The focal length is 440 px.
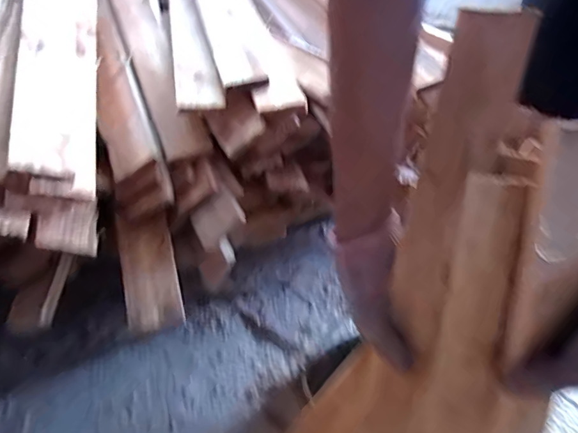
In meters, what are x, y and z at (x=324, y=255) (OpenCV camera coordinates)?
(0.073, 0.076, 0.899)

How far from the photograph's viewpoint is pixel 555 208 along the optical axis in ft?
1.046

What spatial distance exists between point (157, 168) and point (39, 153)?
5.50 inches

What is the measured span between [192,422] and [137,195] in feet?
1.093

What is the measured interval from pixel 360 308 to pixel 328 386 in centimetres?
14.5

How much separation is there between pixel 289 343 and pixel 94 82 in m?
0.504

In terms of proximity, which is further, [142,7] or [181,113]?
[142,7]

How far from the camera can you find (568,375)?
0.369 m

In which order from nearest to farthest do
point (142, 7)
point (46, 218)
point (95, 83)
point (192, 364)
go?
1. point (46, 218)
2. point (95, 83)
3. point (192, 364)
4. point (142, 7)

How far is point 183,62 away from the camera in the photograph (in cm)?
66.3

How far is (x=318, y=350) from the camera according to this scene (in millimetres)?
757

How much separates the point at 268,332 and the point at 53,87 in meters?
0.498

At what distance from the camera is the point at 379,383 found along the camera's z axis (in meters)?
0.446

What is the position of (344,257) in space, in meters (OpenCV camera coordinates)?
(0.052, 0.037, 0.410)

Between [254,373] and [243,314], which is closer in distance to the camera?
[254,373]

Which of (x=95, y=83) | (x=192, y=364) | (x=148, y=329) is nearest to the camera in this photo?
(x=148, y=329)

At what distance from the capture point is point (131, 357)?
724 mm

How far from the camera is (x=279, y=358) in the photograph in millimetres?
746

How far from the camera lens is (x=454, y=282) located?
0.376 m

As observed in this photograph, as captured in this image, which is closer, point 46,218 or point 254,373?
point 46,218

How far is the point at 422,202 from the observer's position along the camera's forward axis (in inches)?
15.80

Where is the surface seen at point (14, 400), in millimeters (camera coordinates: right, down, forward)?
(-384, 256, 657)

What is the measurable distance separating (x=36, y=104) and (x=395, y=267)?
428mm
